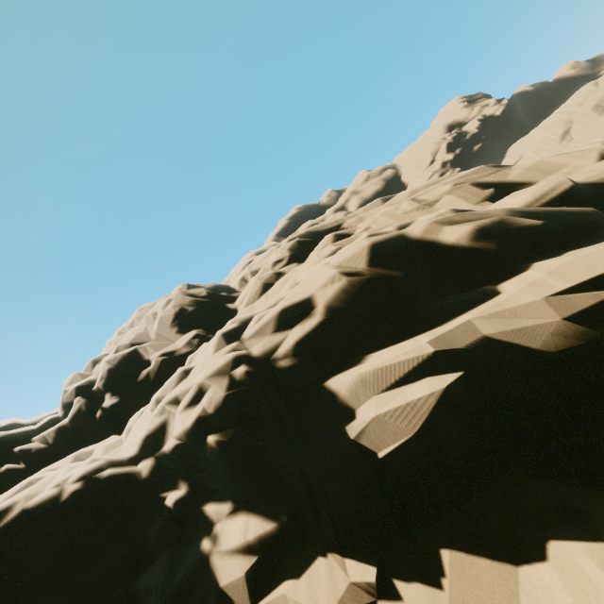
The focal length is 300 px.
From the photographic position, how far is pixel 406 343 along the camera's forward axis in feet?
17.7

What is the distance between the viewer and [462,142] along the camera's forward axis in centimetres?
6284

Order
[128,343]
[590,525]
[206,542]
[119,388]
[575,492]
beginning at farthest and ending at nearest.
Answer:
[128,343], [119,388], [206,542], [575,492], [590,525]

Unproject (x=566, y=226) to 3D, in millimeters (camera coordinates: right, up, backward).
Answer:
(5249, 1506, -5988)

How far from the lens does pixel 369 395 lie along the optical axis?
5.25 m

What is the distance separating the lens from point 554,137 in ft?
155

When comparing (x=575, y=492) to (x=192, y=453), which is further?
(x=192, y=453)

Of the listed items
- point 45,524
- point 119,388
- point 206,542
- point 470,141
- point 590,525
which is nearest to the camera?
point 590,525

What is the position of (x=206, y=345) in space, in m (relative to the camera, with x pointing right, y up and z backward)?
(-3.24, -1.48, -10.21)

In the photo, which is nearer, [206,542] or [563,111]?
[206,542]

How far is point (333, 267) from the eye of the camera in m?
7.52

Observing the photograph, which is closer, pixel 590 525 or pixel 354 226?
pixel 590 525

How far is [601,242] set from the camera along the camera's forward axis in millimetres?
5125

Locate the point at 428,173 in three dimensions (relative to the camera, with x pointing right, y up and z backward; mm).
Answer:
(26480, 26873, -63000)

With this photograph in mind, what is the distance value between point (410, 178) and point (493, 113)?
19.7 meters

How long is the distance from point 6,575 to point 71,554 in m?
1.19

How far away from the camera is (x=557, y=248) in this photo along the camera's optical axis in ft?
18.7

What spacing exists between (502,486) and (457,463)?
666 millimetres

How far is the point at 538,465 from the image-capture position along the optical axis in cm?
444

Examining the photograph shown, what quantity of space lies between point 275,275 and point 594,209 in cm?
1084

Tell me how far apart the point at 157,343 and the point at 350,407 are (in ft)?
40.5

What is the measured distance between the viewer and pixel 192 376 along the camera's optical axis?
8.23m

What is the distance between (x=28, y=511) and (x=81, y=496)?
1.15m
